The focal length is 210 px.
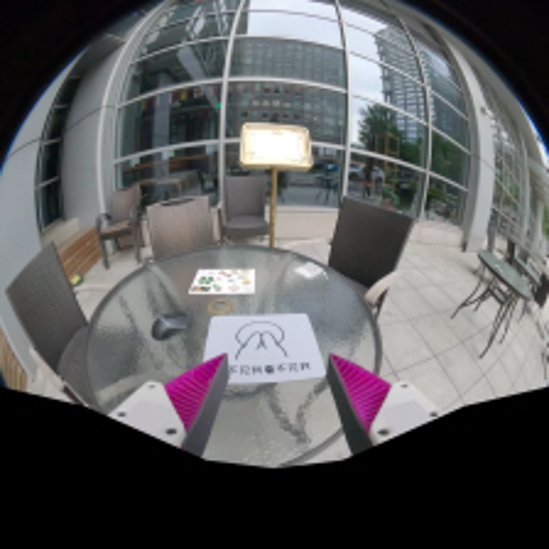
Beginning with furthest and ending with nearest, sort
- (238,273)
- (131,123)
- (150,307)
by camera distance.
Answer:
(131,123), (238,273), (150,307)

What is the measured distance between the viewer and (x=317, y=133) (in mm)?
2525

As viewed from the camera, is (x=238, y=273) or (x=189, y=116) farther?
(x=189, y=116)

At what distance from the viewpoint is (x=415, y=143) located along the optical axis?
2573 millimetres

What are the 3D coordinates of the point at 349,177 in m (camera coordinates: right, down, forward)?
(1.130, -1.464, 2.899)

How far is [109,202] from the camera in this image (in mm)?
2330

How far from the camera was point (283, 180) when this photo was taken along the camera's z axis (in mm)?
2896

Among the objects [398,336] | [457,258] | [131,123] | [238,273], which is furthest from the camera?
[457,258]

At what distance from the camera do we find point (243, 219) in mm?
2523

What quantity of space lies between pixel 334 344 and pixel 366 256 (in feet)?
3.059

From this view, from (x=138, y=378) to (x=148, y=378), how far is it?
2.7 cm

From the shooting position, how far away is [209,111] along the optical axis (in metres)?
2.246

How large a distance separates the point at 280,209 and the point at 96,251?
115.07 inches

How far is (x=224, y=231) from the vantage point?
7.699 feet

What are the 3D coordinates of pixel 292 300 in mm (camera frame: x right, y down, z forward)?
(54, 80, 645)

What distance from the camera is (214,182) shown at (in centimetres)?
279.2

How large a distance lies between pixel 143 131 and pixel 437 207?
5.459 metres

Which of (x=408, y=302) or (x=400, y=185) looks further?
(x=400, y=185)

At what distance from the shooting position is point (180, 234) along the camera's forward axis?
4.744ft

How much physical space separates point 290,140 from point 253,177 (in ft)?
4.595

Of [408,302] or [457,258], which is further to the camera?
[457,258]

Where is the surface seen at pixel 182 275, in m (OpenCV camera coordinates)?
(-0.342, 0.007, 0.743)

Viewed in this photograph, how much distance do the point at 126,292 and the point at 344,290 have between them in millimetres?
772
